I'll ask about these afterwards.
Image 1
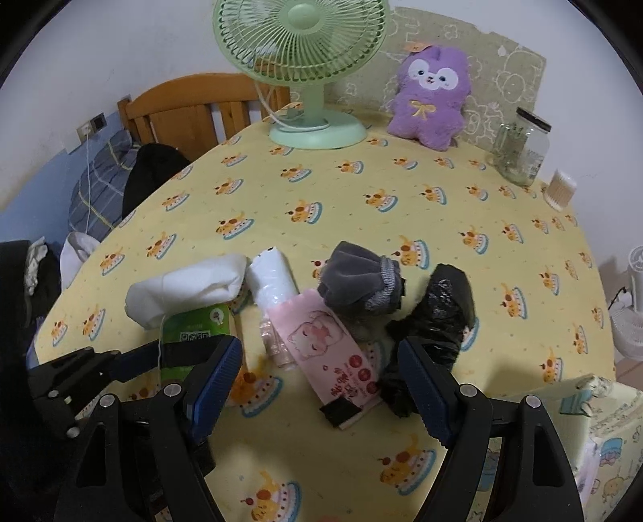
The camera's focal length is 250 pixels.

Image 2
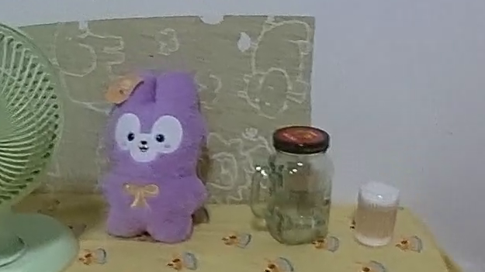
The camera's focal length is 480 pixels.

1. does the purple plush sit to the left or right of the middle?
Left
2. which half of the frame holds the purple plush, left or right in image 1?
Right
